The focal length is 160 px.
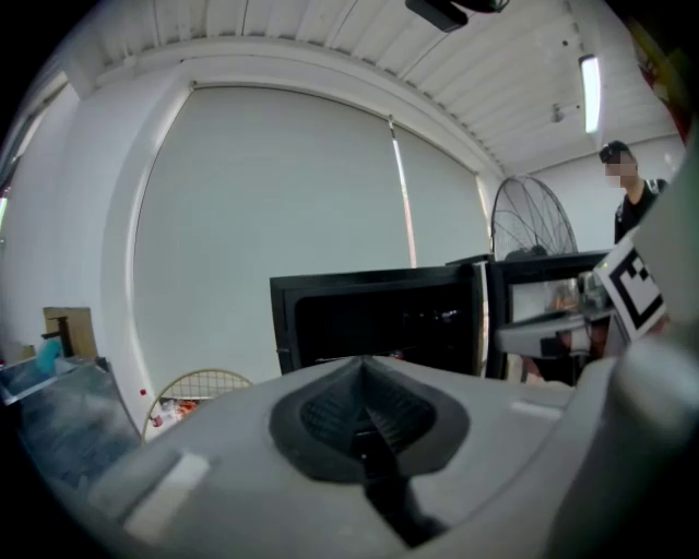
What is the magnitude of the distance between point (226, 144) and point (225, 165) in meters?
0.168

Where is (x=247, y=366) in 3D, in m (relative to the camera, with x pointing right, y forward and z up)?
(-0.551, 0.691, -0.460)

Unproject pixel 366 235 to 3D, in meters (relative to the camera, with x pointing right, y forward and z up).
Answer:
(0.069, 1.039, 0.263)

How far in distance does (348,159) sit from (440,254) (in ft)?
3.533

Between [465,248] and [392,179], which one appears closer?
[392,179]

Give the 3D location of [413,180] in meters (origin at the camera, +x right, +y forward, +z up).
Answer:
(0.508, 1.296, 0.844)

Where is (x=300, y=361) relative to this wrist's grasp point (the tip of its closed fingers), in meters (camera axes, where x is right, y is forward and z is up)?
(-0.094, 0.124, -0.081)

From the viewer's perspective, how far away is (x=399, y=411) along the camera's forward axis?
0.070 metres

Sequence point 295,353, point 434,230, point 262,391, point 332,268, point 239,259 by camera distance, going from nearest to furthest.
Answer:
point 262,391
point 295,353
point 239,259
point 332,268
point 434,230

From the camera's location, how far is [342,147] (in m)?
1.011

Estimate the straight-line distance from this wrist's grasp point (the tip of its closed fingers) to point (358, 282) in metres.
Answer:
0.156

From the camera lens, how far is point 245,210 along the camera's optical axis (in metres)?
0.737

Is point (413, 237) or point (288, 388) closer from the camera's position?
point (288, 388)

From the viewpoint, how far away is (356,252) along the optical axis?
1.001 meters

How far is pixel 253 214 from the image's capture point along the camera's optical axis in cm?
75.7

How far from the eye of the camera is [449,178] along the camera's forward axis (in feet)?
5.217

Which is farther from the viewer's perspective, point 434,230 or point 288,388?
point 434,230

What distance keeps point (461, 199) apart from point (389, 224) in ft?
4.145

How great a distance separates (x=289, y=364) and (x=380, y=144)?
1601 mm

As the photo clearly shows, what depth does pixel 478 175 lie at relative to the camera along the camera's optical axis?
2031 millimetres

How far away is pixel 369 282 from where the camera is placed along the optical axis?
262mm

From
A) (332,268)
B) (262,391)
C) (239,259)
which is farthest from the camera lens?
(332,268)

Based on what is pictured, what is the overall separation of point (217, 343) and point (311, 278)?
797mm

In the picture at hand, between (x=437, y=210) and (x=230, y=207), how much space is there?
1602 mm

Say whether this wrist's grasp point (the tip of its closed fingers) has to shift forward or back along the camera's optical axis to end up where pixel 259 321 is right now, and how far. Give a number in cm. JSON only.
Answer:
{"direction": "forward", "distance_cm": 63.1}

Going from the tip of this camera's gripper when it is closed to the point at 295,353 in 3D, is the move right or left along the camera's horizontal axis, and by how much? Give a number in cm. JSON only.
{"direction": "left", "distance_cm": 10.1}

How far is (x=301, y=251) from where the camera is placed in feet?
2.815
